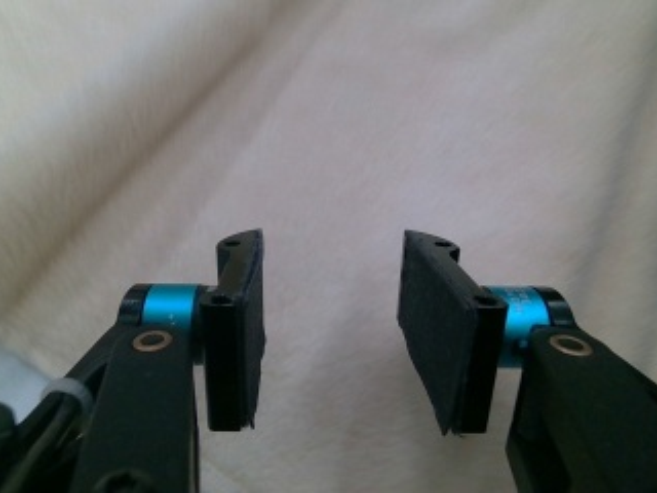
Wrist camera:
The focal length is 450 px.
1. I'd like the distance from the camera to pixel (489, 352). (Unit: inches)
2.9 in
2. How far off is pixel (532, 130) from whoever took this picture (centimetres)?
18.9 cm
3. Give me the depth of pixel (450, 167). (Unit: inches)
6.9 in
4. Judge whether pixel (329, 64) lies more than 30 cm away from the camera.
no
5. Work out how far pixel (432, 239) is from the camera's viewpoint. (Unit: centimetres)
10.1 cm
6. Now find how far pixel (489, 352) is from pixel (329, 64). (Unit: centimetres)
16.0 cm
